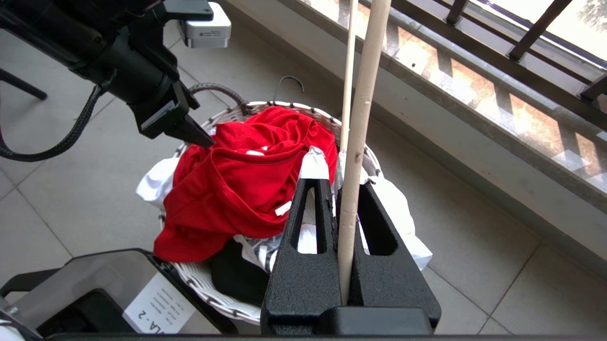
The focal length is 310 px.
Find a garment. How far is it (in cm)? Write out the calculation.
Location: (234, 183)
Endpoints: (219, 124), (259, 238)
Size in the image = √((259 - 219)² + (238 - 124)²) = 121 px
Real size ≈ 17.0 cm
Depth = focal length × real size / size in the image = 310 × 17.0 / 121 = 43.6 cm
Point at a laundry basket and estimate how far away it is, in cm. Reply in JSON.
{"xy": [195, 271], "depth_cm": 48.9}
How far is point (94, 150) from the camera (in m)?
0.929
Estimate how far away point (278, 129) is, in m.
0.462
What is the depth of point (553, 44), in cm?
53.2
